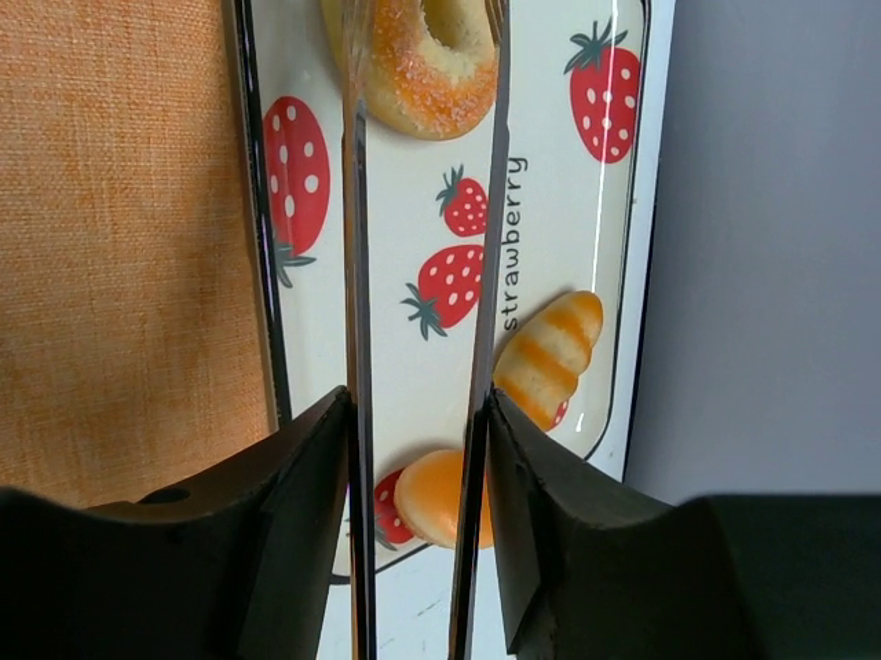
> Once the photo is flipped left to right, which side of the frame holds the strawberry-print tray at (576, 54), left or right?
left
> With the gripper at the image centre, which of its sides is less likely to bump the strawberry-print tray at (576, 54), left or right?
left
